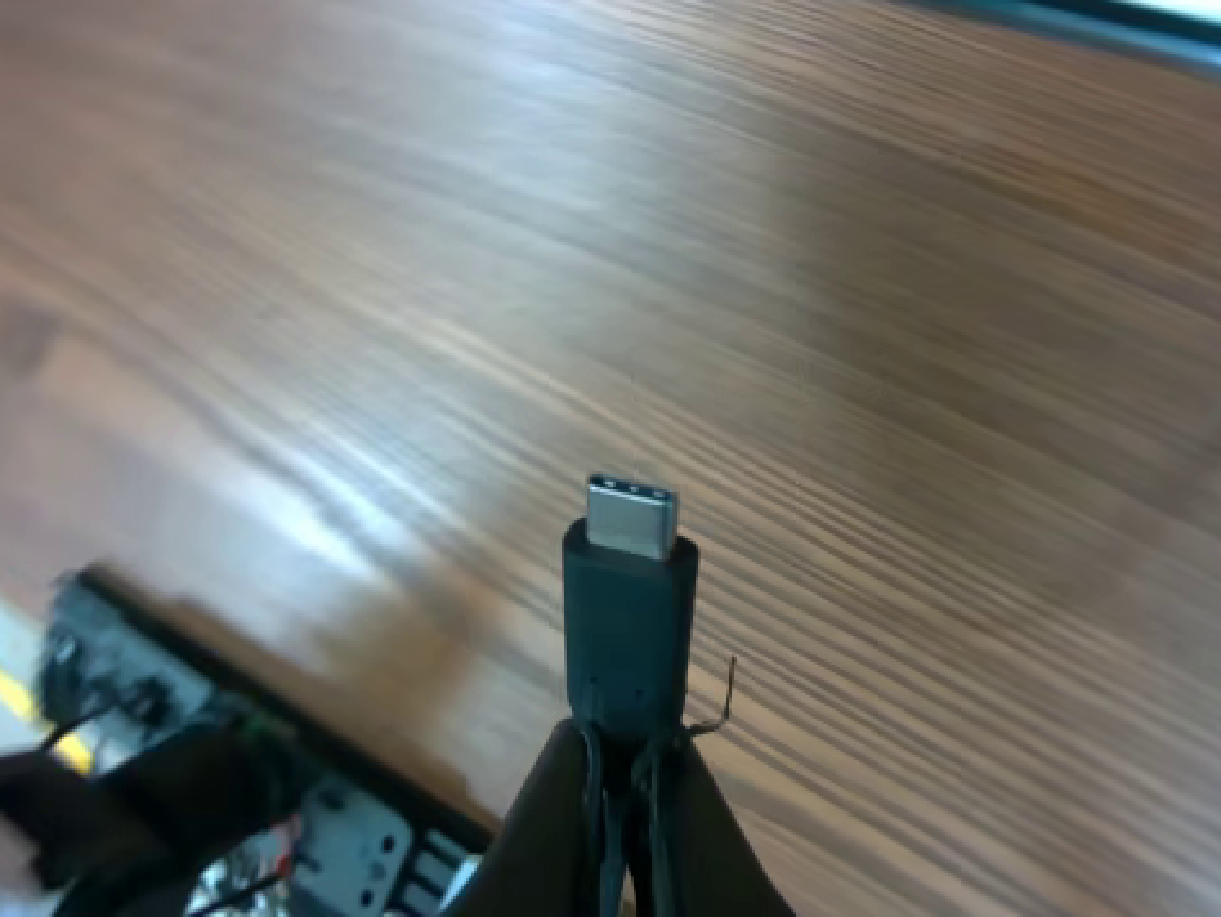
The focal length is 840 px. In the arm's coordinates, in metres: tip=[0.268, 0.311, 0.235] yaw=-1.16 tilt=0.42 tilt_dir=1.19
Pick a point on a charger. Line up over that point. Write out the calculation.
Charger: pixel (632, 609)
Where the gripper would land: (811, 460)
Gap right in the image ≈ 0.005 m (as if seen from straight overhead; perspective puts the point's pixel left of the landing spot)
Gap up in the image ≈ 0.023 m (as if seen from straight overhead; perspective puts the point's pixel below the landing spot)
Image right, in the arm's axes = (cos(yaw), sin(yaw)) = (cos(-1.16), sin(-1.16)) = (0.399, -0.917)
Image up, in the arm's axes = (-sin(yaw), cos(yaw)) = (0.917, 0.399)
Move = gap right × image right + gap up × image up = 0.005 × (0.399, -0.917) + 0.023 × (0.917, 0.399) = (0.023, 0.005) m
New position = tip + move = (0.268, 0.311) + (0.023, 0.005) = (0.291, 0.316) m
Length of the move = √(0.023² + 0.005²) = 0.024 m
Lined up before moving (within 0.02 m)? 0.024 ≥ 0.02, so no
